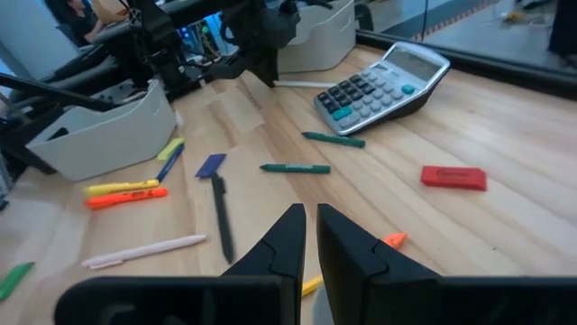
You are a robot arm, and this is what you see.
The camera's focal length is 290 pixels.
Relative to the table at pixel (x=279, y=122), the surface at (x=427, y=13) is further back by 280.4 centimeters.
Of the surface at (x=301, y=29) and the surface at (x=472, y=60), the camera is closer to the surface at (x=472, y=60).
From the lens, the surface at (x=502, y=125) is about 28.6 centimeters away.
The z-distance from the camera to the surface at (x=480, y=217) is 21.9 centimeters.
